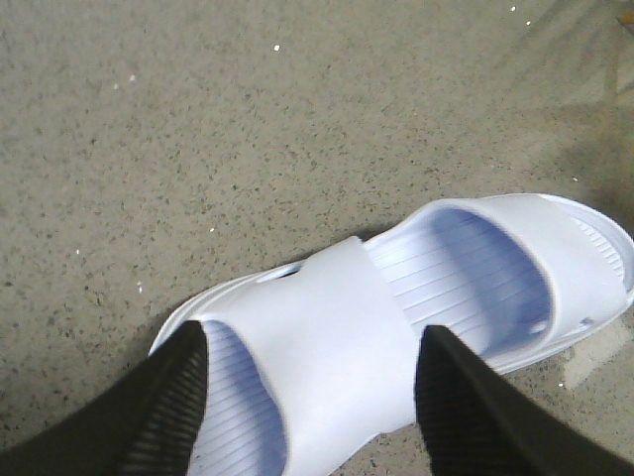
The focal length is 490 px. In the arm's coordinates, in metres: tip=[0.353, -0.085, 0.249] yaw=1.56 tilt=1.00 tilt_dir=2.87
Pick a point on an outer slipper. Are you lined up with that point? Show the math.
Outer slipper: at (525, 273)
Going straight down, the gripper lands at: (190, 447)
Gap right in the image ≈ 0.157 m
Gap up in the image ≈ 0.092 m
Image right, in the arm's axes = (cos(yaw), sin(yaw)) = (cos(1.56), sin(1.56)) = (0.011, 1.000)
Image up, in the arm's axes = (-sin(yaw), cos(yaw)) = (-1.000, 0.011)
Move = gap right × image right + gap up × image up = 0.157 × (0.011, 1.000) + 0.092 × (-1.000, 0.011) = (-0.090, 0.158) m
New position = tip + move = (0.353, -0.085) + (-0.090, 0.158) = (0.263, 0.073) m
Distance to move = √((-0.090)² + 0.158²) = 0.182 m
Lined up (within 0.02 m)? 0.182 ≥ 0.02, so no
